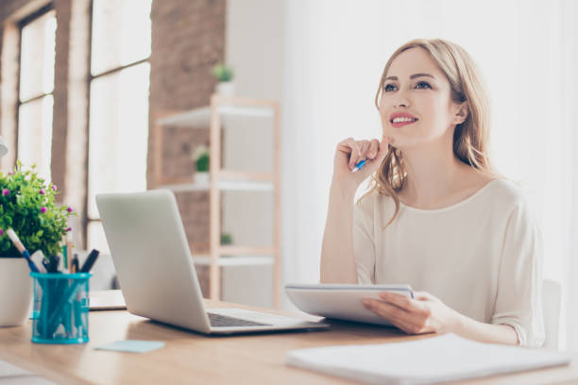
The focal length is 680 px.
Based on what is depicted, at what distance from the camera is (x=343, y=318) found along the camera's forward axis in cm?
121

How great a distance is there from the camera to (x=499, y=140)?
255 centimetres

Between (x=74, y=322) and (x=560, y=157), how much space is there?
1.88 m

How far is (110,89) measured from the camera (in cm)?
648

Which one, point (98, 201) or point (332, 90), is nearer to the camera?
point (98, 201)

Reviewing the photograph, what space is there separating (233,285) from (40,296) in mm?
3324

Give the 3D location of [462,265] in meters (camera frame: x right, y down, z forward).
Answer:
(0.41, 0.17, 1.59)

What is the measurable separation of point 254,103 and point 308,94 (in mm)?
335

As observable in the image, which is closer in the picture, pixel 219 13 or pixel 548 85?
pixel 548 85

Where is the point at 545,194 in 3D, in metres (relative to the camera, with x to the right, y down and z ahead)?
(0.90, 0.01, 2.38)

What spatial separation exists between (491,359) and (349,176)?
0.96m

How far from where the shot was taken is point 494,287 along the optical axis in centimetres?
153

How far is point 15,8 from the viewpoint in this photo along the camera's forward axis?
769 centimetres

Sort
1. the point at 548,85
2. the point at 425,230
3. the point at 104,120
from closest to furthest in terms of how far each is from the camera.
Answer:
the point at 425,230 < the point at 548,85 < the point at 104,120

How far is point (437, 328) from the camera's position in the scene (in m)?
1.11

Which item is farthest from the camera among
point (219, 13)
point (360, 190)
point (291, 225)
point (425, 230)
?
point (219, 13)

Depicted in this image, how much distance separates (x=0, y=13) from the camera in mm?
8070

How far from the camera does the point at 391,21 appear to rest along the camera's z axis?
3.12 meters

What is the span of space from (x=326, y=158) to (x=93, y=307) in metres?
2.18

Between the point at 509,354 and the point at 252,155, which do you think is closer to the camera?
the point at 509,354

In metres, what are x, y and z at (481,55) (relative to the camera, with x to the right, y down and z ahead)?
(0.75, -0.54, 2.65)

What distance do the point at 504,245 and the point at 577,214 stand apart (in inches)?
33.9

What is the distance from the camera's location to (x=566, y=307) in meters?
2.27
